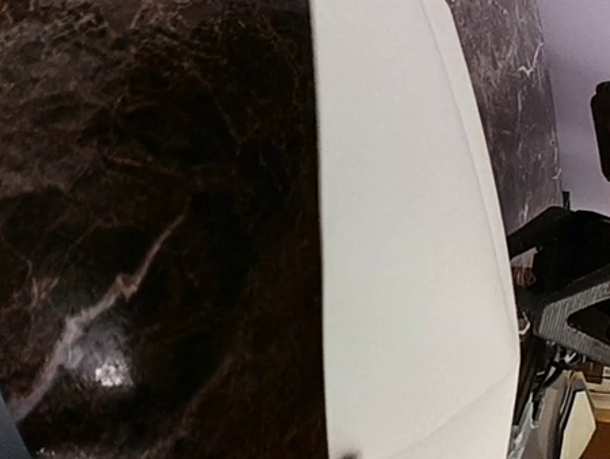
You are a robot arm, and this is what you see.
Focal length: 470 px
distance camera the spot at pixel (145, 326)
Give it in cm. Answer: Looks like 8.8 cm.
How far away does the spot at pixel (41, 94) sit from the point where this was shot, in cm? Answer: 7.0 cm or so.
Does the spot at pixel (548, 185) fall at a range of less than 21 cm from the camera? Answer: no
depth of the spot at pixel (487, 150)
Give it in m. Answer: About 0.261 m.
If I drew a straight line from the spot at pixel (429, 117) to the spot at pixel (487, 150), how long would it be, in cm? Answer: approx 11.6 cm
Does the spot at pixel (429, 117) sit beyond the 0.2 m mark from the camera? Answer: no
